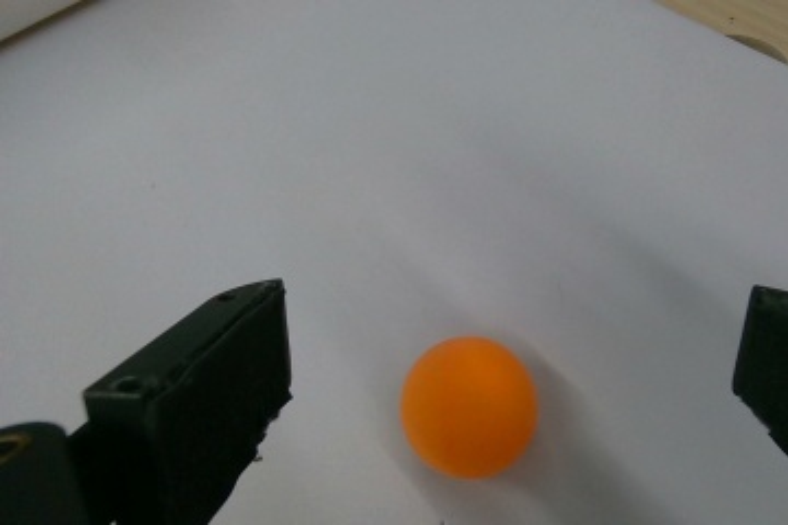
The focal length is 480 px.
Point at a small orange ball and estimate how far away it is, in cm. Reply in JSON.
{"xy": [471, 407], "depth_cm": 12.3}
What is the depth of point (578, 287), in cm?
17.0
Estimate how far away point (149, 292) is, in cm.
18.5
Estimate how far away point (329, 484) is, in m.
0.15
